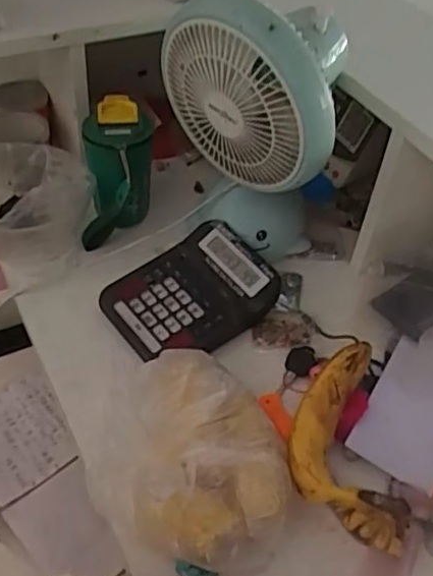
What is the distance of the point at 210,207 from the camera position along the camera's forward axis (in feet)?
2.61

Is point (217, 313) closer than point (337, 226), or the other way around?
point (217, 313)

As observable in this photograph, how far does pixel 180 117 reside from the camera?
0.74m

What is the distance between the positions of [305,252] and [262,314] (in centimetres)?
14.5

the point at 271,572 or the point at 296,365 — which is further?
the point at 296,365

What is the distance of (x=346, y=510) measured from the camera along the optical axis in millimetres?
556

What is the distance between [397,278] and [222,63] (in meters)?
0.35

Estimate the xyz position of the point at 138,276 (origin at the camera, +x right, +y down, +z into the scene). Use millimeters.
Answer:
(-94, -14, 746)

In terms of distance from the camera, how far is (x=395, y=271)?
0.80 m

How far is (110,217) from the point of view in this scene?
0.78 meters

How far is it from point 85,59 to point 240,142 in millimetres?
288

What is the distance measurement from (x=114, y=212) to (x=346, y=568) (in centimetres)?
47.6

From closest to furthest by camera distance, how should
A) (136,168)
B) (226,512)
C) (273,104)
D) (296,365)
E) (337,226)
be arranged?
(226,512), (273,104), (296,365), (136,168), (337,226)

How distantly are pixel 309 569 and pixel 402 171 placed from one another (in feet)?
1.43

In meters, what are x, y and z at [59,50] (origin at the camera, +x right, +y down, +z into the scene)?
(-0.195, -0.295, 0.772)

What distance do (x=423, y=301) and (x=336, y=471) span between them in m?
0.23

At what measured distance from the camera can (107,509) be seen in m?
0.56

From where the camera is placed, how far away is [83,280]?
75.5cm

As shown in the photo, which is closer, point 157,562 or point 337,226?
point 157,562

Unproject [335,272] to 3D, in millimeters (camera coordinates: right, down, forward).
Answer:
(154, -20, 818)

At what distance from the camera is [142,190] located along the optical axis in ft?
2.56

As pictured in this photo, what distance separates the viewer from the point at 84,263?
2.544 feet

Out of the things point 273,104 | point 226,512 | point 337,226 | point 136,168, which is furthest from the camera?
point 337,226
